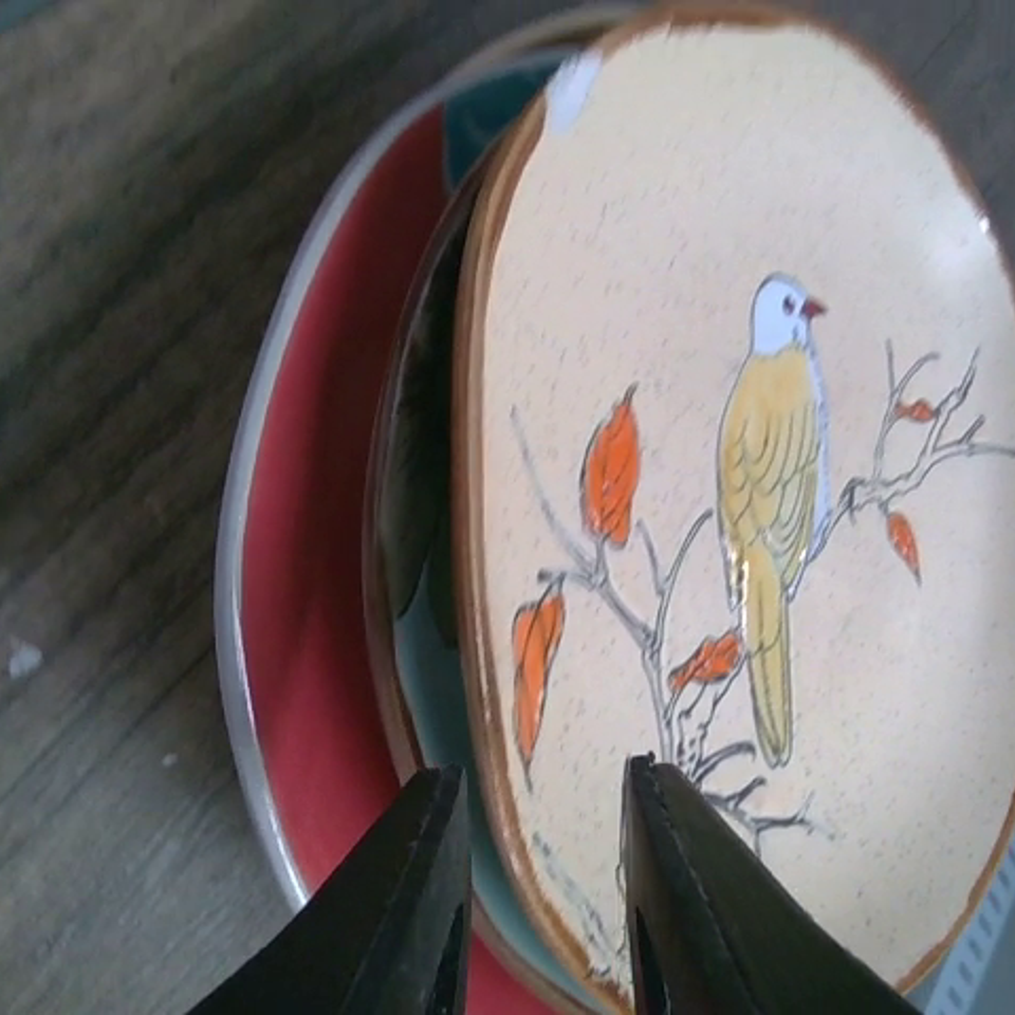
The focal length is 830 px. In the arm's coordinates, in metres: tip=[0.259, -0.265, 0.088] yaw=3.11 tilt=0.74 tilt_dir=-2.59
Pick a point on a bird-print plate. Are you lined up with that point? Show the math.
Bird-print plate: at (758, 527)
Spot straight below the gripper: (479, 778)
Offset right in the picture ≈ 0.085 m
Offset up in the picture ≈ 0.028 m
Picture right, in the arm's axes = (cos(yaw), sin(yaw)) = (cos(3.11), sin(3.11)) = (-1.000, 0.032)
Picture up, in the arm's axes = (-sin(yaw), cos(yaw)) = (-0.032, -1.000)
Move = offset right × picture right + offset up × picture up = 0.085 × (-1.000, 0.032) + 0.028 × (-0.032, -1.000) = (-0.086, -0.025) m
Target = tip + move = (0.259, -0.265) + (-0.086, -0.025) = (0.173, -0.290) m
Length of the move = √((-0.086)² + (-0.025)²) = 0.090 m
Lined up (within 0.02 m)? 0.090 ≥ 0.02, so no
